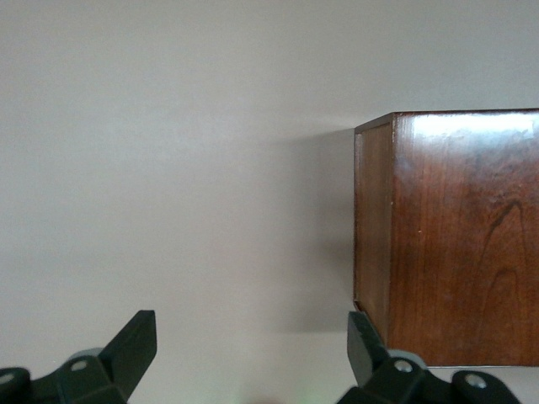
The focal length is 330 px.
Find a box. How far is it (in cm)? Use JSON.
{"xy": [455, 236], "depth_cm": 41.8}
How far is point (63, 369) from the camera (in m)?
0.101
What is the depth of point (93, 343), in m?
0.682
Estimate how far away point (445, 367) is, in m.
0.447
